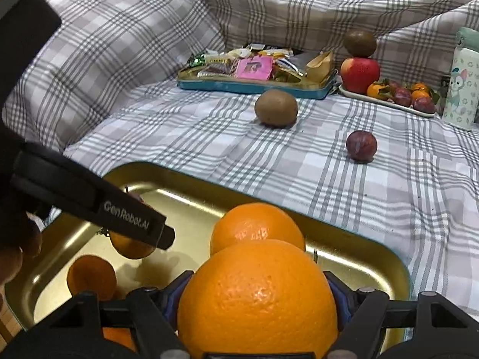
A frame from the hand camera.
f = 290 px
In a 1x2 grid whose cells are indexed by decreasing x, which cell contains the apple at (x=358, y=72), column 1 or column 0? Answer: column 0
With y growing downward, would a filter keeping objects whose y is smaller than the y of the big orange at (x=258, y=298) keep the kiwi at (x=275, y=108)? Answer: yes
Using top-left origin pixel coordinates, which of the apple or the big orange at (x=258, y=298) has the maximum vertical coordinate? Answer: the big orange
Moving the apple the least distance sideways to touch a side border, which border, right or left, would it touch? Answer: right
